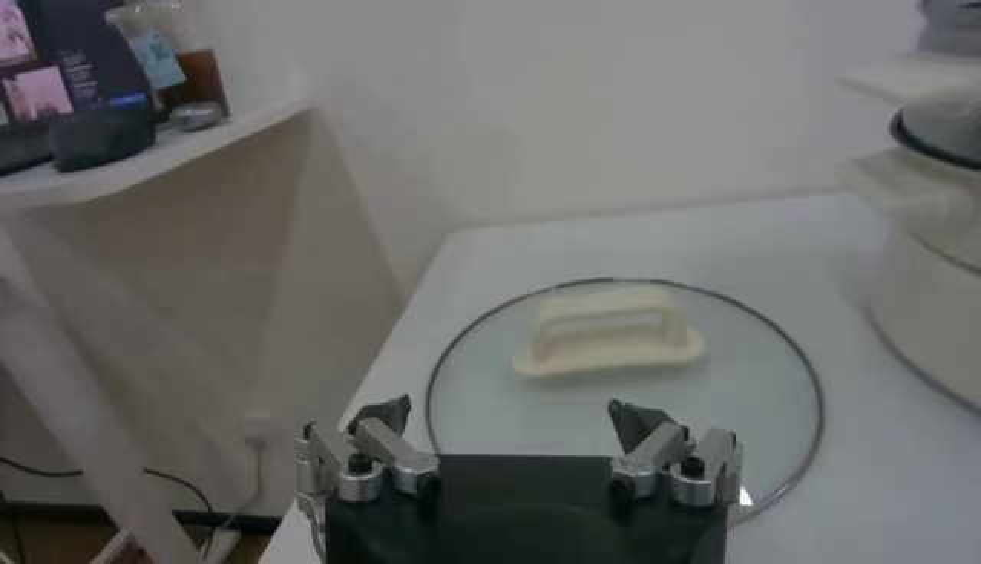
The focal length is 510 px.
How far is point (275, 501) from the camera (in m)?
1.112
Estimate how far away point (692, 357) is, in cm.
35.5
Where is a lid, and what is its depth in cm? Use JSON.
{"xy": [747, 390], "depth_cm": 35.2}
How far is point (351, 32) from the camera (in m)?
0.615
